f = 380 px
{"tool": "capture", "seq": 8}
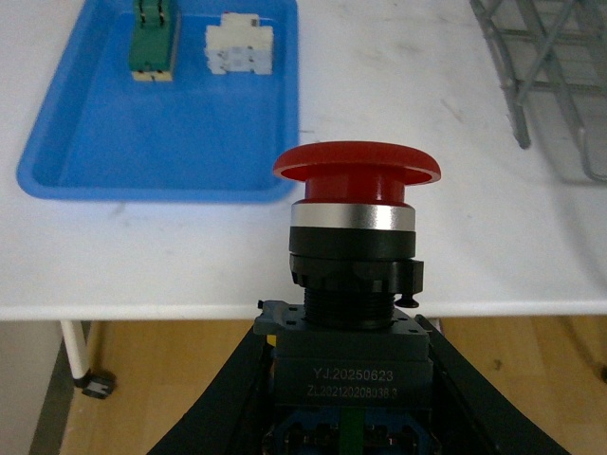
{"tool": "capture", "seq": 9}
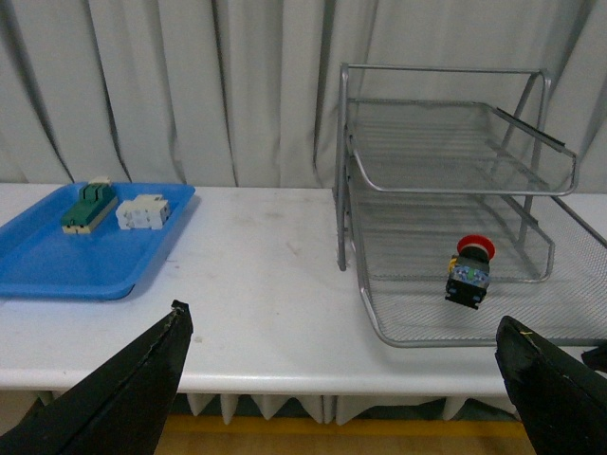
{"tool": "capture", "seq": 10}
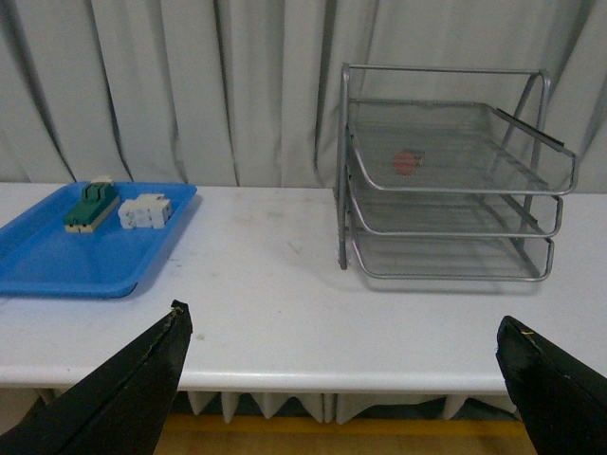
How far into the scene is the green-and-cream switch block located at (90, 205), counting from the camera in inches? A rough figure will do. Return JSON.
{"result_in": 25}
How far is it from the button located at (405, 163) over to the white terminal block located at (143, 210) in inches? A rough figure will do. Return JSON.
{"result_in": 18}
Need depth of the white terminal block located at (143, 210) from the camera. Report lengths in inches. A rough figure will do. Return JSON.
{"result_in": 24}
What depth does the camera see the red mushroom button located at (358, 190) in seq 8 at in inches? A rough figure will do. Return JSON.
{"result_in": 3}
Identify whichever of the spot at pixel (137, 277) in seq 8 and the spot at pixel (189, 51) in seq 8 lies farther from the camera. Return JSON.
{"result": "spot at pixel (189, 51) in seq 8"}
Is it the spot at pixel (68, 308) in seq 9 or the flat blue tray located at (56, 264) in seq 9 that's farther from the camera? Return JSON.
{"result": "flat blue tray located at (56, 264) in seq 9"}
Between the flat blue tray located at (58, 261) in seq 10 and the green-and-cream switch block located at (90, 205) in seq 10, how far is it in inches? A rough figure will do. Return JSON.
{"result_in": 5}
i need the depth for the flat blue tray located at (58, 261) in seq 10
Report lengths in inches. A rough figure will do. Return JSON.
{"result_in": 22}
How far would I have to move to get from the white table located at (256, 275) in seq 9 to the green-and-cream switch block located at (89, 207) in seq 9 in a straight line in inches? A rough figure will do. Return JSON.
{"result_in": 13}
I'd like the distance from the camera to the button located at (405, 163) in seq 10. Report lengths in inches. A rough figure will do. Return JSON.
{"result_in": 26}
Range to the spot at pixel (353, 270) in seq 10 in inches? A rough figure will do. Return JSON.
{"result_in": 21}
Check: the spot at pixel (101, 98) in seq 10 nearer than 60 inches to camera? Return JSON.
{"result": true}
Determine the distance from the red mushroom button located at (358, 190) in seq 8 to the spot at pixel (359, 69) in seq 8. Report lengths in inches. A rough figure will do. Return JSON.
{"result_in": 18}
